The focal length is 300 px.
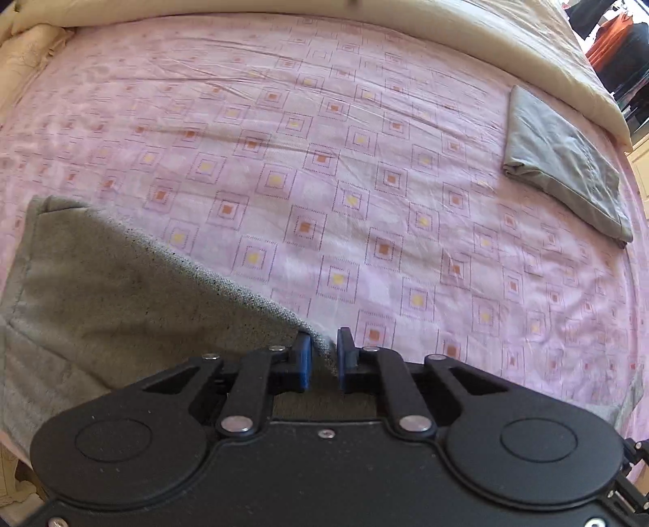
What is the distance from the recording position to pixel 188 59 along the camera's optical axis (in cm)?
36.8

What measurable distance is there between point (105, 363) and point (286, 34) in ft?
1.79

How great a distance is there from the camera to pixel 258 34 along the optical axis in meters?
0.40

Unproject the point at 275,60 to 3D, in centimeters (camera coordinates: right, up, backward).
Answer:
(-7.9, 31.3, -37.8)

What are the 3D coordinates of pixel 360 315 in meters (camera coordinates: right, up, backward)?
(0.031, -0.046, -0.280)

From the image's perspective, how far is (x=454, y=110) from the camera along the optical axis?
39.1 cm

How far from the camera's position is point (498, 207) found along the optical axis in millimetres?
342

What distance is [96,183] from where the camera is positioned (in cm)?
28.5

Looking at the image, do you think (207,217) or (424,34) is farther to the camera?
(424,34)

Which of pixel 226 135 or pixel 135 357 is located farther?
pixel 226 135

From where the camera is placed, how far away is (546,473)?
3.7cm

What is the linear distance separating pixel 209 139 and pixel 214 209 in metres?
0.10

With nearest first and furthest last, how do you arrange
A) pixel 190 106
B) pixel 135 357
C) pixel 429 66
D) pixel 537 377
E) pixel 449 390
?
1. pixel 449 390
2. pixel 135 357
3. pixel 537 377
4. pixel 190 106
5. pixel 429 66

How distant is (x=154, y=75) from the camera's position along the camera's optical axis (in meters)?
0.35

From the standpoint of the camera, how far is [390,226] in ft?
1.03

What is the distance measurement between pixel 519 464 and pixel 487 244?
32.5 centimetres

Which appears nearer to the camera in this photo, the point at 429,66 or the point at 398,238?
the point at 398,238

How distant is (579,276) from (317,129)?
0.42m

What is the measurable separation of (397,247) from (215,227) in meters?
0.19

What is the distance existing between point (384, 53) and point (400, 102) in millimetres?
141

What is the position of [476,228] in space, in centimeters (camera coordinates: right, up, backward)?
(17.7, 4.5, -32.6)

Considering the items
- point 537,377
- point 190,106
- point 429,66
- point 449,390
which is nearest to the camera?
point 449,390

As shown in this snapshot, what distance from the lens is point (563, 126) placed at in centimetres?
39.2
